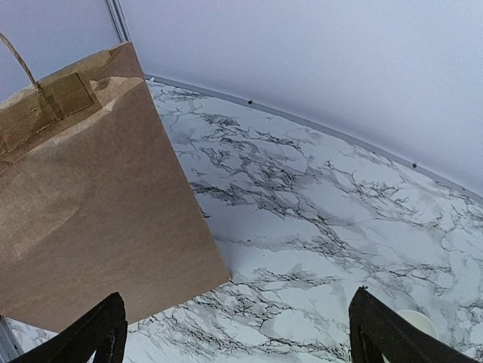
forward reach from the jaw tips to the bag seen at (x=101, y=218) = 7.6 centimetres
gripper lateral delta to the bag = Left: 9.5 centimetres
